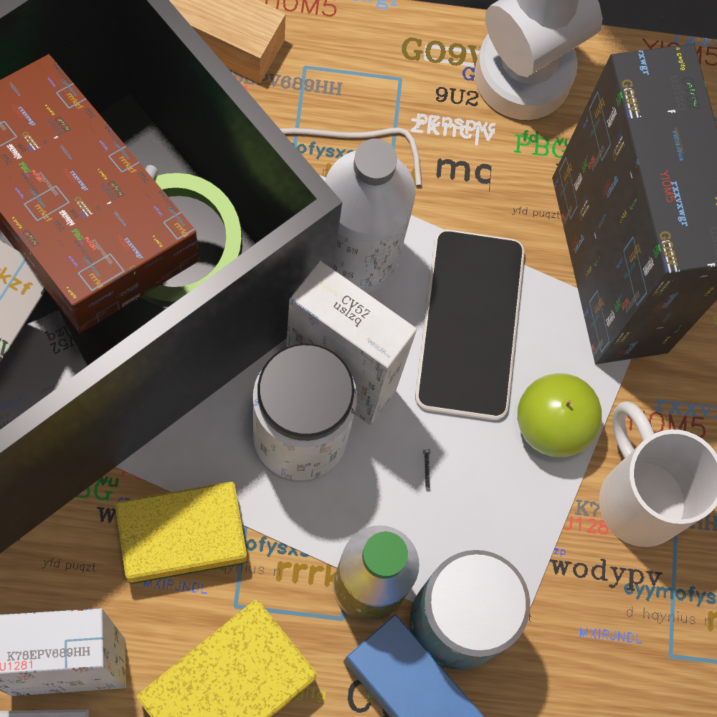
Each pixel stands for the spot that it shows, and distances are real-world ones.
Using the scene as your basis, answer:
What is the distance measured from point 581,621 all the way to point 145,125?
21.09 inches

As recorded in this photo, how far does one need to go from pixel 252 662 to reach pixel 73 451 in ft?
0.663

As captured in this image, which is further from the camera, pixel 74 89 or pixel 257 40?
pixel 257 40

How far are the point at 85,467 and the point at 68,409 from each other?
0.151 meters

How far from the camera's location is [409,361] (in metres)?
1.190

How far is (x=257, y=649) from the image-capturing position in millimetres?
1079

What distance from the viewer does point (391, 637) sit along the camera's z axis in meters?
1.086

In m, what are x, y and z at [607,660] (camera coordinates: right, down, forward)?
(0.191, 0.231, 1.134)

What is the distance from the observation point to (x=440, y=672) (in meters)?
1.081

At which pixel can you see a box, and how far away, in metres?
(82, 200), 0.984 metres

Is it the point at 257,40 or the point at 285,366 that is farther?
the point at 257,40

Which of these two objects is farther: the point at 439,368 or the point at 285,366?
the point at 439,368

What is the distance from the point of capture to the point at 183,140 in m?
1.188

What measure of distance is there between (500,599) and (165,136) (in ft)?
1.572

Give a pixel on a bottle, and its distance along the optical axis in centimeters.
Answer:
(375, 573), 98.8 centimeters

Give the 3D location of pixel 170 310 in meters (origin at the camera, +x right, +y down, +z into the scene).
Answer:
(-0.122, -0.031, 0.959)

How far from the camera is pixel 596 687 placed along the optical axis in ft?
3.699

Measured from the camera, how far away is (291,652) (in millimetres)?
1080

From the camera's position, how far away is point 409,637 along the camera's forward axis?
1.087 meters
